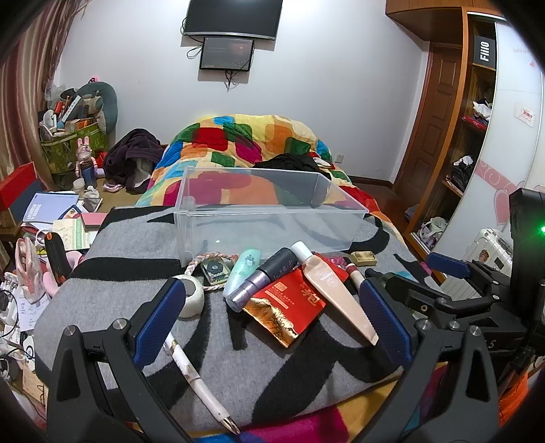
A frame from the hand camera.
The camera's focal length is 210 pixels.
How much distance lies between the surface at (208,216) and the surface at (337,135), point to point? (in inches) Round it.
80 in
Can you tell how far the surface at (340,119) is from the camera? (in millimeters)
1804 mm
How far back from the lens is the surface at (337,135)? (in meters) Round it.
1.92 m
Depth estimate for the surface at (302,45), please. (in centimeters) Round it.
131 cm
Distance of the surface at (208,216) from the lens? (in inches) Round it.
8 in
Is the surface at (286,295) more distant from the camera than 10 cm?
Yes
